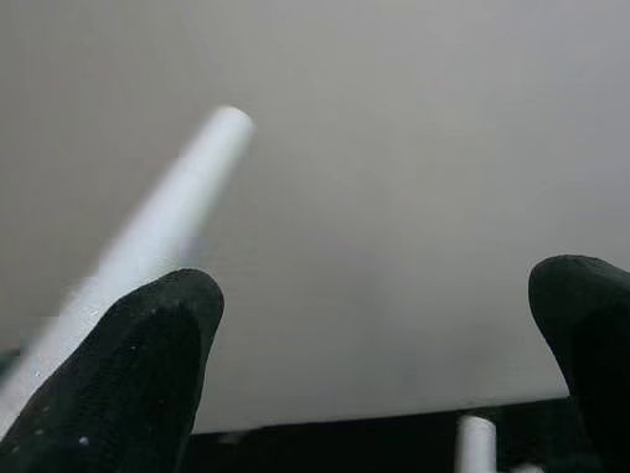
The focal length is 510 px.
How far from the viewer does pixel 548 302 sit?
93 millimetres

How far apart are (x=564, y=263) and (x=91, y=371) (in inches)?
3.10

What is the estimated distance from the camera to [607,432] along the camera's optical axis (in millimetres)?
76

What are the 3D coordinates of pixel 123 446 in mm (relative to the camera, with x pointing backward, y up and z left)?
(-64, -25, 23)

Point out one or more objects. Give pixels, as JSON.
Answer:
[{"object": "white leg", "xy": [151, 237]}]

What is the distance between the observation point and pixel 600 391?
0.250ft

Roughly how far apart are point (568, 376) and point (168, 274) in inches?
2.89

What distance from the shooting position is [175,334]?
79mm

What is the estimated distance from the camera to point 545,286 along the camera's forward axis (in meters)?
0.096

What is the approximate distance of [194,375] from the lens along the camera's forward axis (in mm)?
85

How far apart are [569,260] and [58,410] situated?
8.3 cm

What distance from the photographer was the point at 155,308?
7.7 centimetres

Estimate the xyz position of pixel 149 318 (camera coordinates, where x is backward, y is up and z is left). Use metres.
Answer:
(-0.075, -0.012, 0.023)

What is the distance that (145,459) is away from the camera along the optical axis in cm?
6.8
